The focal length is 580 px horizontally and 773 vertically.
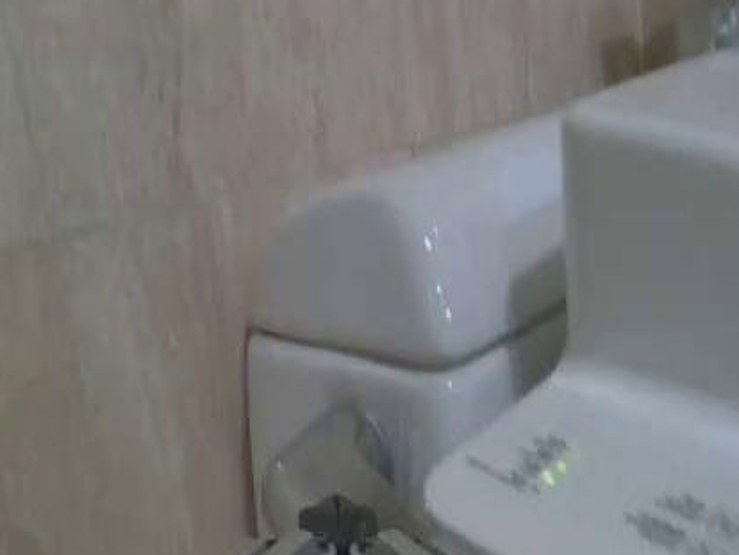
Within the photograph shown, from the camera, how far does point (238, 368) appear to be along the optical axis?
1.124ft

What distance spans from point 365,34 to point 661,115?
26.4 cm

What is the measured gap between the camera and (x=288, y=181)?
37.3 cm

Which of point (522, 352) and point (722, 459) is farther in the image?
point (522, 352)

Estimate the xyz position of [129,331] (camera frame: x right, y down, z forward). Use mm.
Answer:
(-128, 21, 295)

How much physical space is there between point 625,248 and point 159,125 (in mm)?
235

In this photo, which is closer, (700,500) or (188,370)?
(700,500)

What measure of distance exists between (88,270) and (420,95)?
0.281 m

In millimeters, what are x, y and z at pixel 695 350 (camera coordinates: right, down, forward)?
(104, 18, 192)

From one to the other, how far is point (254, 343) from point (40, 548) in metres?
0.137

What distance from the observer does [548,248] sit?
10.85 inches

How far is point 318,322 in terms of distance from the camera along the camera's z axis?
28.7cm

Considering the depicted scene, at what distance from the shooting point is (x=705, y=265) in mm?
187

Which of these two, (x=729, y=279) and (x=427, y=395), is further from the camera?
(x=427, y=395)

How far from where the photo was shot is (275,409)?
317 mm

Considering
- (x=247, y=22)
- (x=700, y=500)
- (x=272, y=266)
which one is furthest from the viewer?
(x=247, y=22)

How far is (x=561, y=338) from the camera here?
0.277 m

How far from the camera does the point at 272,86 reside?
1.200 feet

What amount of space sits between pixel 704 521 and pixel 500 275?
0.376 ft

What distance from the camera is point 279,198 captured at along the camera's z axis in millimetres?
368

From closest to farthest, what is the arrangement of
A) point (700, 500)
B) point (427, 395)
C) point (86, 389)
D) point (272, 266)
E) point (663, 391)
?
1. point (700, 500)
2. point (663, 391)
3. point (427, 395)
4. point (86, 389)
5. point (272, 266)

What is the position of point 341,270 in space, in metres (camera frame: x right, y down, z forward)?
(-0.014, -0.002, 0.272)

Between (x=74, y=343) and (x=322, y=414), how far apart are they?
0.421 ft
